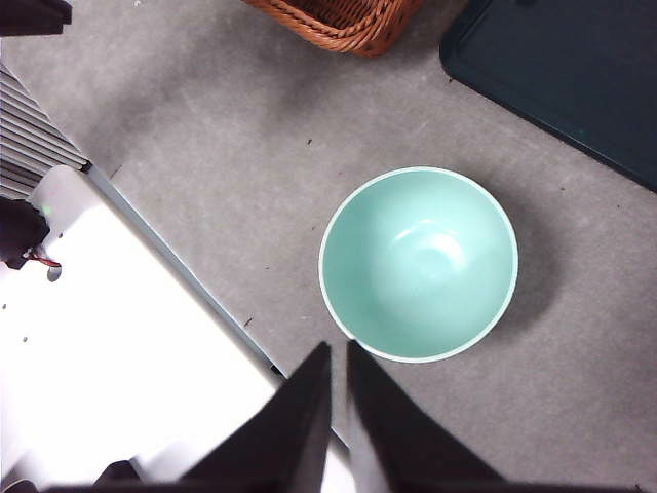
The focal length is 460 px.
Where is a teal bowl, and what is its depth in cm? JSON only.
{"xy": [418, 252], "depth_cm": 33.4}
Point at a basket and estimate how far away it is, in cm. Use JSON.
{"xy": [363, 28], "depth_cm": 32.2}
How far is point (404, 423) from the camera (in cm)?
8.1
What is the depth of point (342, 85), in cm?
39.2
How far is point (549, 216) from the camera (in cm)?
30.9
